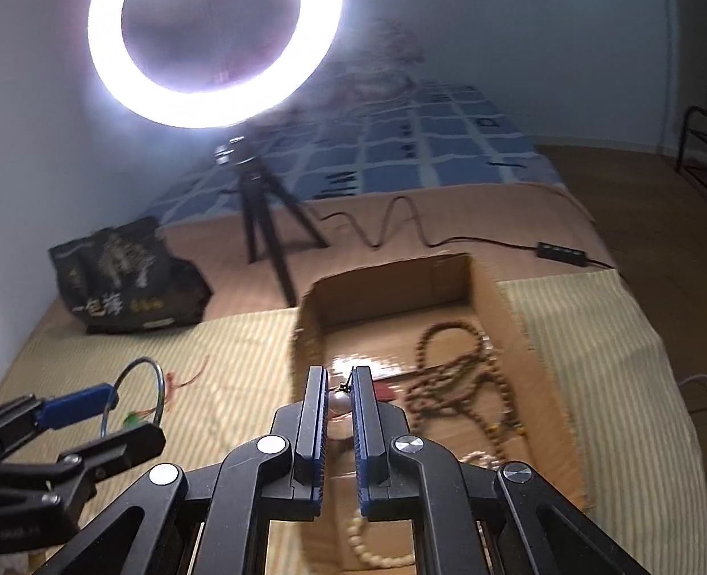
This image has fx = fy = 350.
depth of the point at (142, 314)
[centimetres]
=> 39 cm
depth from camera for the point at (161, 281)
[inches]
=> 14 in
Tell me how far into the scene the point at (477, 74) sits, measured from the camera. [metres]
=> 1.27 m
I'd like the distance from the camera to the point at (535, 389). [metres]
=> 0.23 m
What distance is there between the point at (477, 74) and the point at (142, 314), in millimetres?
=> 1548 mm
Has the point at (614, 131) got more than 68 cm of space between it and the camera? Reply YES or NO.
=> YES
